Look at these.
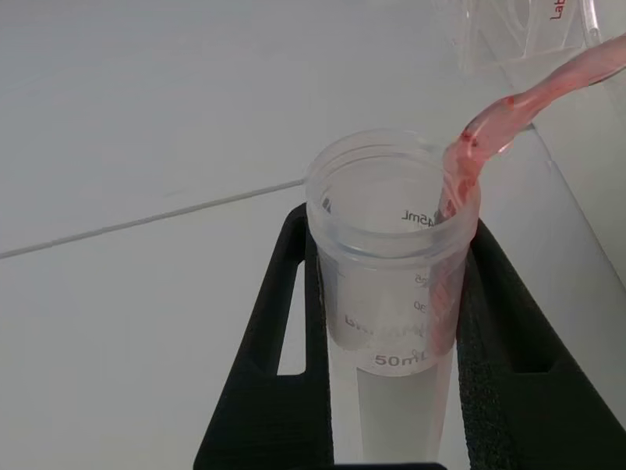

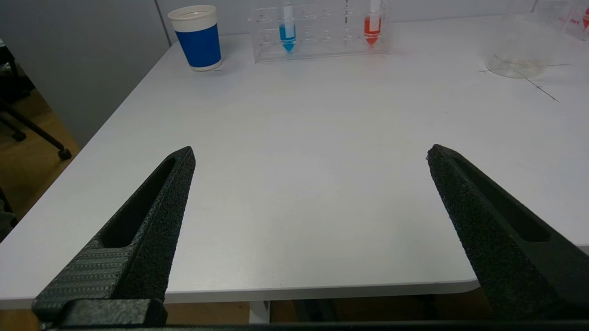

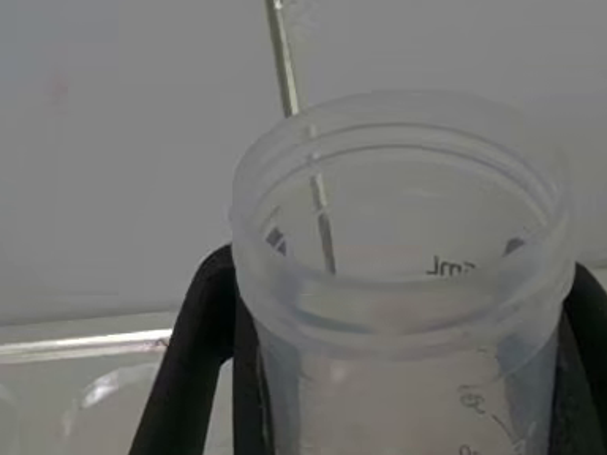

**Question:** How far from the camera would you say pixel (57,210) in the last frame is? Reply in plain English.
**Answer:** It's about 28.3 centimetres away.

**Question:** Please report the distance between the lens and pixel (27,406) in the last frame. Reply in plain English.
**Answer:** About 27.4 centimetres.

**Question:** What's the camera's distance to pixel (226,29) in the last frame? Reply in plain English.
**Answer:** Maybe 25.2 centimetres.

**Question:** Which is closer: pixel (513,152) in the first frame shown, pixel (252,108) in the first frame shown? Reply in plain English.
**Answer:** Pixel (513,152) in the first frame shown is nearer.

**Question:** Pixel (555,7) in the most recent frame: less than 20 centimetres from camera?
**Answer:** no

